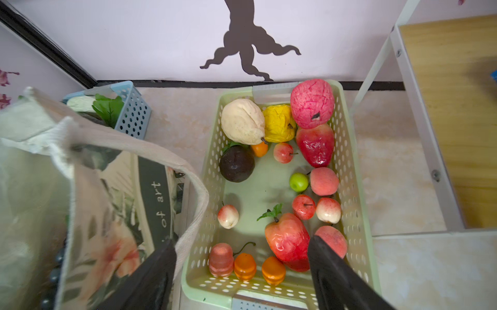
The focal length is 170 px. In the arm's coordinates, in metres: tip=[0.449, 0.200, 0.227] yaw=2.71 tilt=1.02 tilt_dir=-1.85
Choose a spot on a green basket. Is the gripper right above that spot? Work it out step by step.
Green basket: at (254, 195)
Going straight down, the gripper lands at: (271, 253)
Error right in the picture ≈ -0.020 m
Error up in the picture ≈ 0.084 m
Picture right, in the arm's axes = (cos(yaw), sin(yaw)) = (cos(2.71), sin(2.71)) = (-0.908, 0.418)
Picture up, in the arm's axes = (-sin(yaw), cos(yaw)) = (-0.418, -0.908)
Move = error right * picture right + error up * picture up = -0.020 * (-0.908, 0.418) + 0.084 * (-0.418, -0.908) = (-0.017, -0.085) m
Target = tip + move = (0.449, 0.200) + (-0.017, -0.085) = (0.432, 0.115) m
Distance to move = sqrt((-0.017)^2 + (-0.085)^2) = 0.087 m
Lined up (within 0.02 m)? 0.087 >= 0.02, so no
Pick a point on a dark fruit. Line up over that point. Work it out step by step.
Dark fruit: at (237, 164)
Going straight down, the gripper lands at: (271, 253)
Error right in the picture ≈ -0.039 m
Error up in the picture ≈ 0.118 m
Picture right, in the arm's axes = (cos(yaw), sin(yaw)) = (cos(2.71), sin(2.71)) = (-0.908, 0.418)
Picture up, in the arm's axes = (-sin(yaw), cos(yaw)) = (-0.418, -0.908)
Move = error right * picture right + error up * picture up = -0.039 * (-0.908, 0.418) + 0.118 * (-0.418, -0.908) = (-0.014, -0.123) m
Target = tip + move = (0.449, 0.200) + (-0.014, -0.123) = (0.435, 0.077) m
Distance to move = sqrt((-0.014)^2 + (-0.123)^2) = 0.124 m
Already lined up (within 0.02 m)? 0.124 >= 0.02, so no
